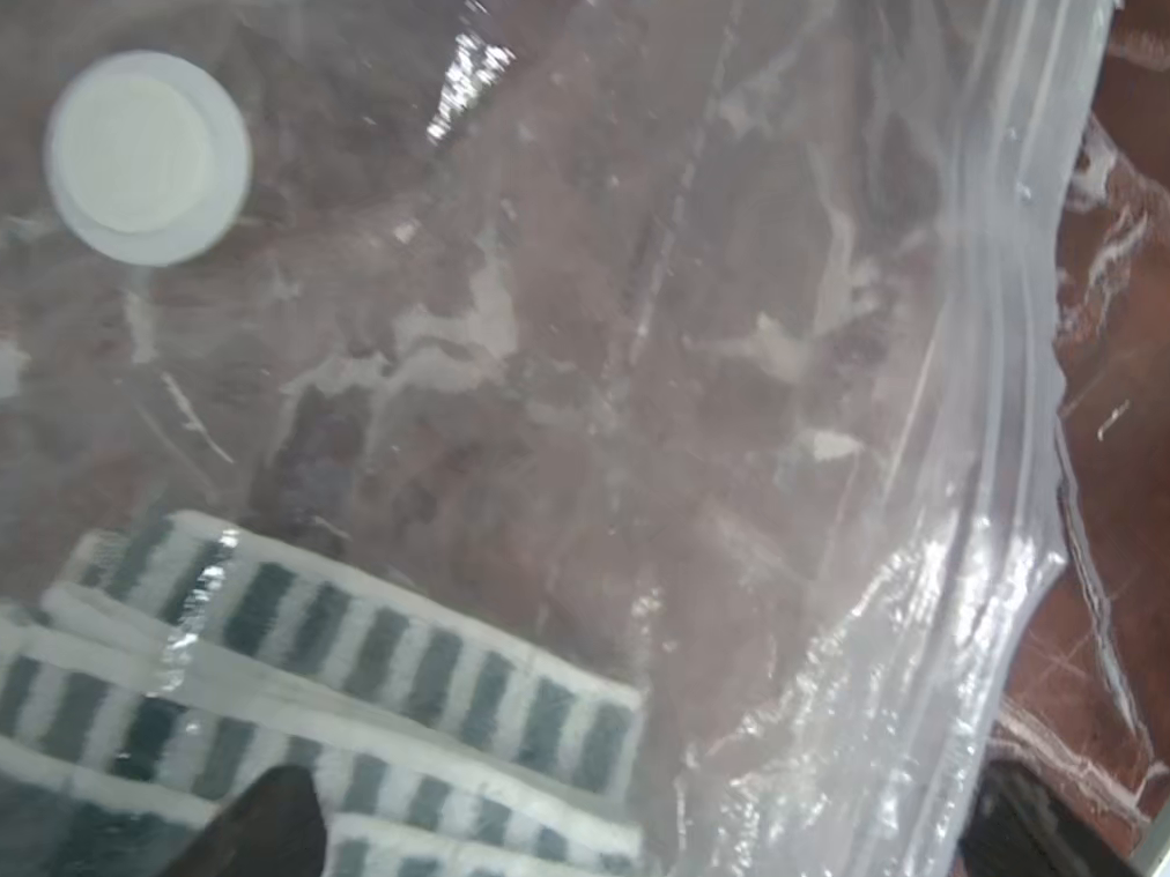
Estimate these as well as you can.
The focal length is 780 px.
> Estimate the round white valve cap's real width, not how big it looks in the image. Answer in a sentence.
It measures about 6.0 centimetres.
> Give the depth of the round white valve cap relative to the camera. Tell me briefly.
About 23.7 centimetres from the camera.
